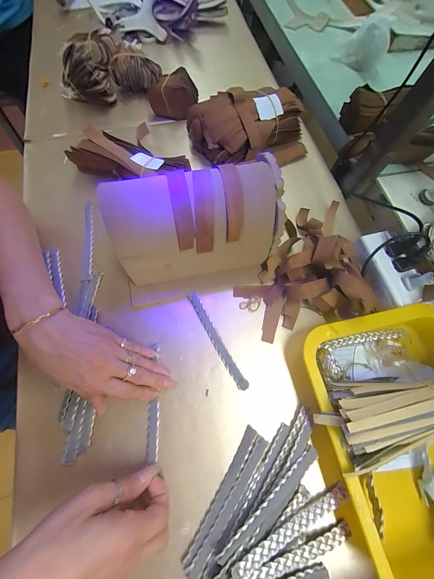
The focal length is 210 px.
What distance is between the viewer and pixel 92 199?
0.35m

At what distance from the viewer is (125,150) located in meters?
0.34

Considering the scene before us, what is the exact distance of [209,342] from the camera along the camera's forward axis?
11.23 inches

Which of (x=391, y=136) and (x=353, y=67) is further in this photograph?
(x=353, y=67)

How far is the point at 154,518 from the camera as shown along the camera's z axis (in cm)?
19.0

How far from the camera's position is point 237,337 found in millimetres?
292

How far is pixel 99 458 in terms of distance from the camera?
240 mm

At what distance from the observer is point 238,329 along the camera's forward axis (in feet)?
0.97

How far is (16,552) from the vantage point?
0.15m

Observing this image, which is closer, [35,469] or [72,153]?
[35,469]

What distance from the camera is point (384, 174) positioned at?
1.138 ft

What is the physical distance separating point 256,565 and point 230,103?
571 millimetres

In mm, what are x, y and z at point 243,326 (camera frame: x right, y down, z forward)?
(36, 51, 298)

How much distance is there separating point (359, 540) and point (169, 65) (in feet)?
2.80

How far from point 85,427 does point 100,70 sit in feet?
1.92

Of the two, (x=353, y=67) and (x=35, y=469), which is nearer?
(x=35, y=469)

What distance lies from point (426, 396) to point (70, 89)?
2.342 ft

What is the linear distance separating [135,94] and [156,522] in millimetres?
651

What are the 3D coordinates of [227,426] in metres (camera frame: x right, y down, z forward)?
(0.013, 0.163, 0.256)

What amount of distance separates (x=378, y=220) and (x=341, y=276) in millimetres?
183

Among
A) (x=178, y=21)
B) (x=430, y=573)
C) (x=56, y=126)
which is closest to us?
(x=430, y=573)

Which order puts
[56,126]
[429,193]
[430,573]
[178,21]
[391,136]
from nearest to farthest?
[430,573] < [391,136] < [429,193] < [56,126] < [178,21]

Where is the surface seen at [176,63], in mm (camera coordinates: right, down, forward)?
(-90, -504, 479)
